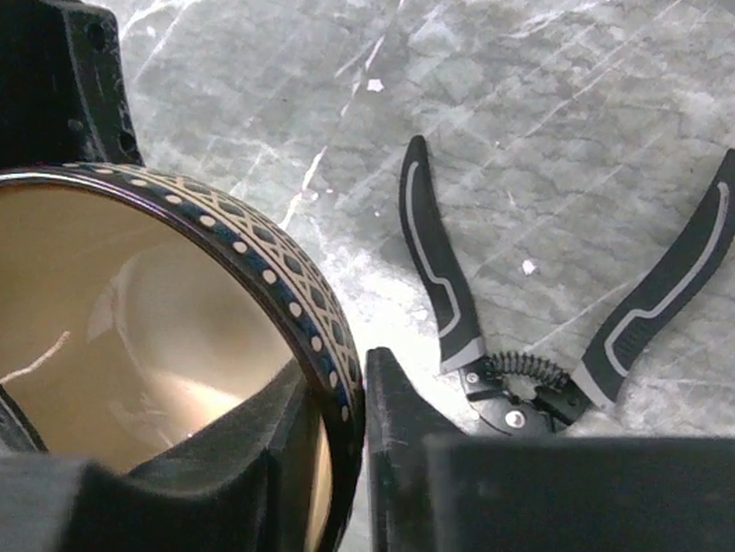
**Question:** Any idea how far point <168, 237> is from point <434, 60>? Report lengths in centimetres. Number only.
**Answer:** 16.1

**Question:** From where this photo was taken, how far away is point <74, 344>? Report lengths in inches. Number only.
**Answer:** 6.8

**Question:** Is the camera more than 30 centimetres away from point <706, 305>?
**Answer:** no

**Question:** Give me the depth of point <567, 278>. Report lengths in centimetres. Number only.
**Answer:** 24.5

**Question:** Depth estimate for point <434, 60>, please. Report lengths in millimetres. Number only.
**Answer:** 271

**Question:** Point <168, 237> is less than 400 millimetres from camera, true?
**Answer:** yes

